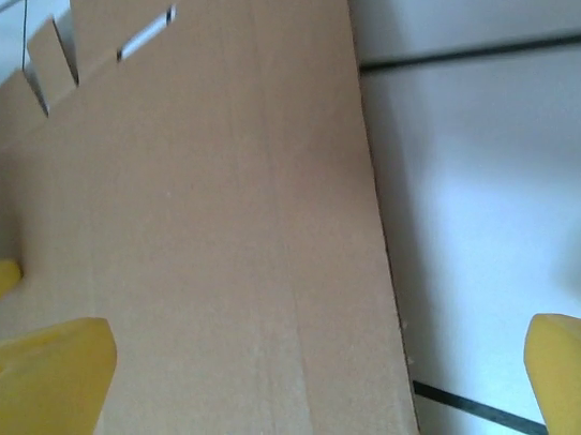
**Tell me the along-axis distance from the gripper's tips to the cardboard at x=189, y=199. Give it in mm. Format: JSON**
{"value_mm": 108}

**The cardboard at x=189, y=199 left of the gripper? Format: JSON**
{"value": true}

